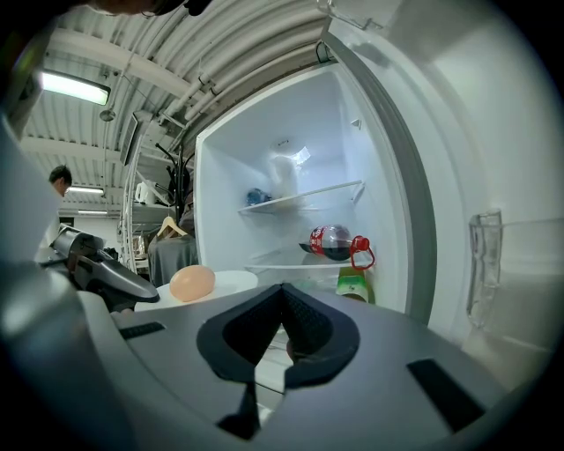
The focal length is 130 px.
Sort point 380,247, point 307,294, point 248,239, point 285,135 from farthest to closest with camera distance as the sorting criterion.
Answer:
point 248,239 > point 285,135 > point 380,247 > point 307,294

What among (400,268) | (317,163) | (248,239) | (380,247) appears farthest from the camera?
(317,163)

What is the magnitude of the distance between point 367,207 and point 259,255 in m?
0.42

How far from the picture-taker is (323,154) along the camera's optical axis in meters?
0.50

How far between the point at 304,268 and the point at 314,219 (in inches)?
12.25

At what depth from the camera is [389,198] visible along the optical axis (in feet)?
0.51

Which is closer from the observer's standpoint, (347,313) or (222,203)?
(347,313)

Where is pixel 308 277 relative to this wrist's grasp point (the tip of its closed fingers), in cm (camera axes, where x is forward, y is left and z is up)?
(51.0, -13.6, -22.1)

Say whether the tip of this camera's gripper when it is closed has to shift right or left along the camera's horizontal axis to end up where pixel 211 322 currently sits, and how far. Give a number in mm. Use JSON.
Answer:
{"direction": "left", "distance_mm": 28}

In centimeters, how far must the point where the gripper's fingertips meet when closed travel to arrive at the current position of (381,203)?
21.7

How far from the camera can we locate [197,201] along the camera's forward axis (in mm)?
339

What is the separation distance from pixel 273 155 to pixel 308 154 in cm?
14.3

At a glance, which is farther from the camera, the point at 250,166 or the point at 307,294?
the point at 250,166

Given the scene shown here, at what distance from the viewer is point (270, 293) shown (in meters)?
0.09

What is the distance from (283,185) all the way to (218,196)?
0.24 metres

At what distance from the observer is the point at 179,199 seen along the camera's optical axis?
64.5cm

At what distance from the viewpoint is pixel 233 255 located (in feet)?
1.36

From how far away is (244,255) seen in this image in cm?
46.1

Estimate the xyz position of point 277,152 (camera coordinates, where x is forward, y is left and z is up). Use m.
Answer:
(0.462, 0.020, 0.258)

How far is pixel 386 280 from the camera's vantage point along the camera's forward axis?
0.20m

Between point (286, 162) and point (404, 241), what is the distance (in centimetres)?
43.8

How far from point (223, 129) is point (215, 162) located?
113 mm

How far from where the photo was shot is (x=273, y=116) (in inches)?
11.97

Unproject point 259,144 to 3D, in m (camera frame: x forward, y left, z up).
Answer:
(0.414, 0.078, 0.263)

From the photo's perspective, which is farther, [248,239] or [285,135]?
[248,239]

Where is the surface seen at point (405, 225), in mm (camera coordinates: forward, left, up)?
(117, -137, -4)

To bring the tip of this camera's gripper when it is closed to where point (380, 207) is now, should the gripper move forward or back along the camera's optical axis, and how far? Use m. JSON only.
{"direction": "forward", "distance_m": 0.099}
